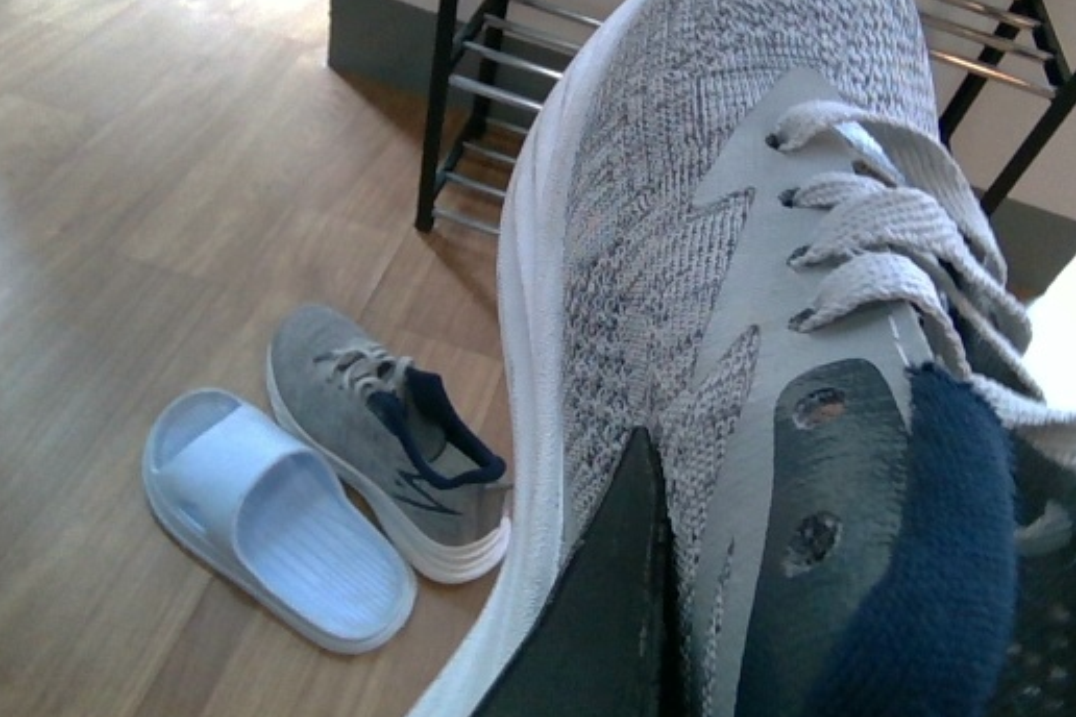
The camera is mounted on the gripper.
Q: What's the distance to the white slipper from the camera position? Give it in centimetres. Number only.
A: 58.9
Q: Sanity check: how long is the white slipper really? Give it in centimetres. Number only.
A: 24.7
